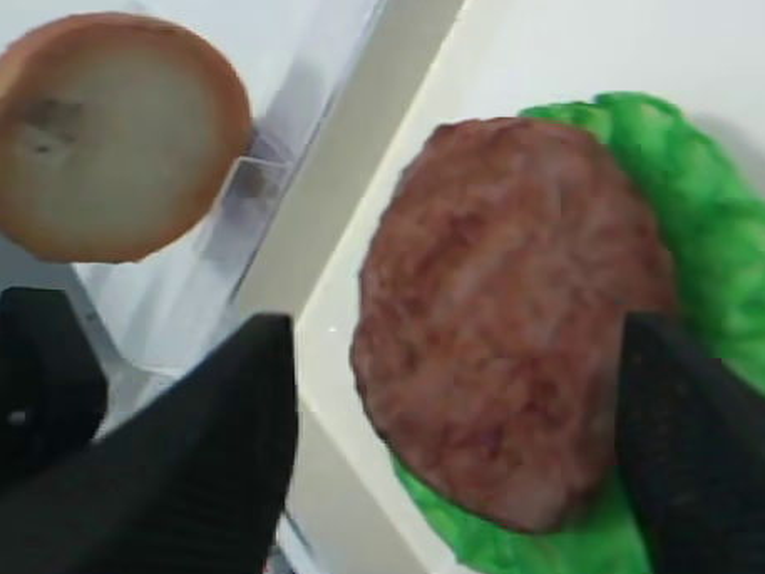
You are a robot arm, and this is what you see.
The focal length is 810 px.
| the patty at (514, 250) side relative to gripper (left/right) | Right. |
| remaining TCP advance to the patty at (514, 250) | 2 inches. |
